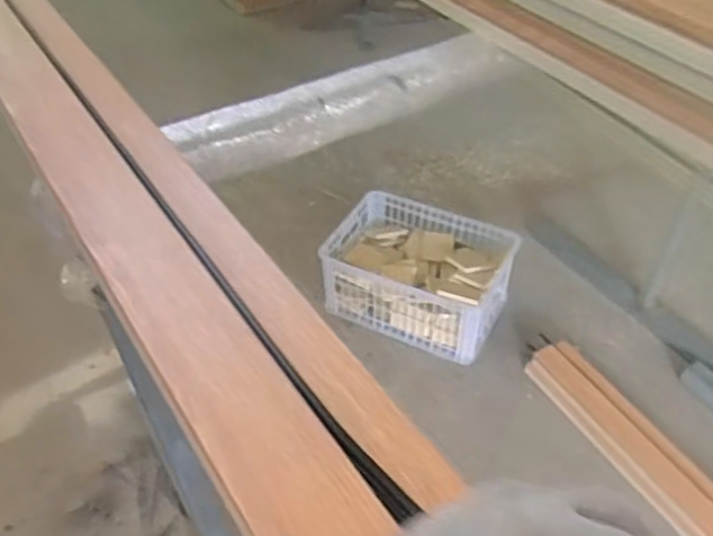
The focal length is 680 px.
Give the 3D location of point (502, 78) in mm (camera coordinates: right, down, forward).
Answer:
(508, -661, 2360)

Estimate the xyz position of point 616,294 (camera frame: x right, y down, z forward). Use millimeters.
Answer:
(691, 70, 1795)

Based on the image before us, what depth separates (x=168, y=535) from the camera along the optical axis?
53.83 inches

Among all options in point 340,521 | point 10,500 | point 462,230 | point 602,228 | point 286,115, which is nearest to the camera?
point 340,521

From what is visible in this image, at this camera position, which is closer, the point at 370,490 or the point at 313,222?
the point at 370,490

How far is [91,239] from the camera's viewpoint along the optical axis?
1.465ft

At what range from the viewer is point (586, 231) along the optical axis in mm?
1977

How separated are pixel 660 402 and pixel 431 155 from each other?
41.78 inches

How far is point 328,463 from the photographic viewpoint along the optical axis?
33.1 centimetres

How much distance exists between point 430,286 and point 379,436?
128.4cm

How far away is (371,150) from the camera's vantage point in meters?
2.165

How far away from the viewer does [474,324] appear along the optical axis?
1.589 m

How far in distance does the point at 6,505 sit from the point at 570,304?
141.9 cm

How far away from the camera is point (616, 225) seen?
195.9 cm

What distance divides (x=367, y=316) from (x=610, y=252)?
722mm

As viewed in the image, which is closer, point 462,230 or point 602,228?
point 462,230

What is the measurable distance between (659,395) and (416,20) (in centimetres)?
164.6

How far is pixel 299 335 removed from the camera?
404 mm

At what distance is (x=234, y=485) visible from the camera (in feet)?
1.046

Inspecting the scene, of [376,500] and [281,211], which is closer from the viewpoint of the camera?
[376,500]

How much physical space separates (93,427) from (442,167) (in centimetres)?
132.6

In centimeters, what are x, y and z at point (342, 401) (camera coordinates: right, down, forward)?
(-0.8, 7.3, 37.0)

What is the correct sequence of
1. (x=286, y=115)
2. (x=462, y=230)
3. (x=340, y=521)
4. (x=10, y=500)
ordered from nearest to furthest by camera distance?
1. (x=340, y=521)
2. (x=286, y=115)
3. (x=10, y=500)
4. (x=462, y=230)
